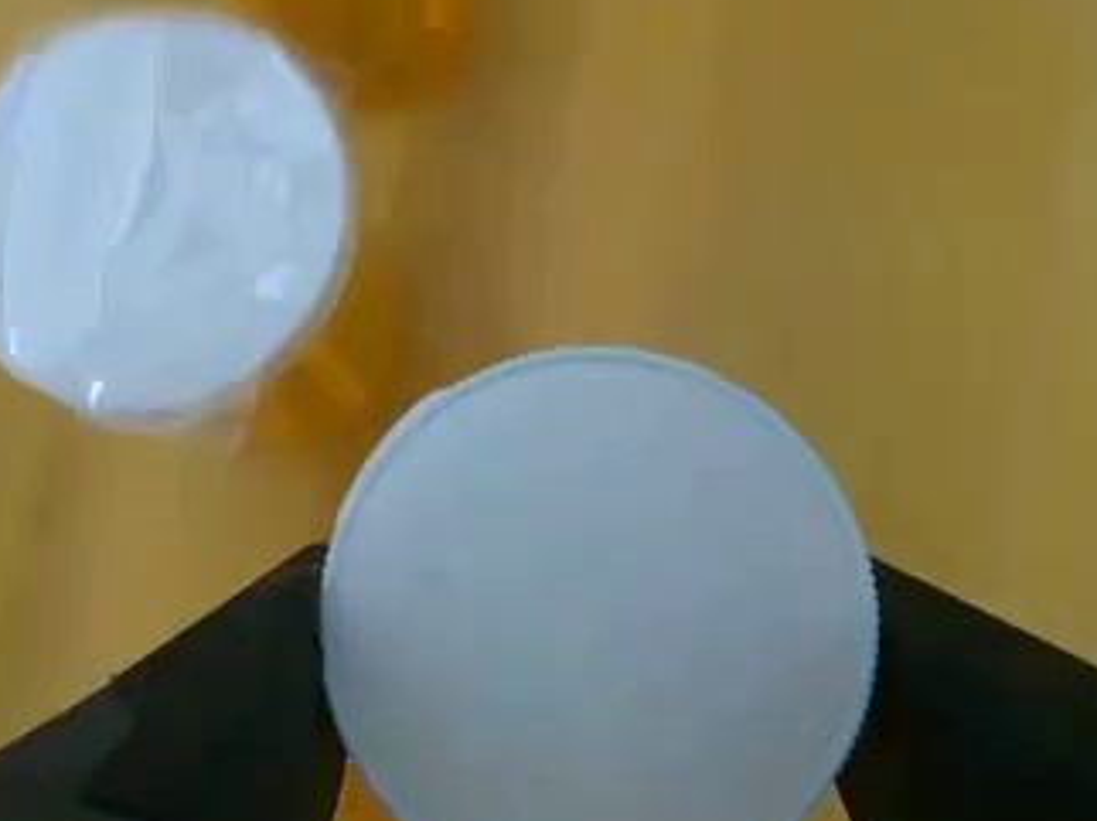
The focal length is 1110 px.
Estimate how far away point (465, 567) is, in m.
0.091
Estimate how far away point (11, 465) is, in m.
0.186
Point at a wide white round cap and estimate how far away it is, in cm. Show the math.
Pixel: (597, 577)
Opposite edges: (325, 628), (877, 628)
Span in the image = 877 - 325 = 552 px
True span: about 4.5 cm
Depth = focal length * true span / span in the image = 1110 * 4.5 / 552 = 9.0 cm
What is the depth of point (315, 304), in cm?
11.6
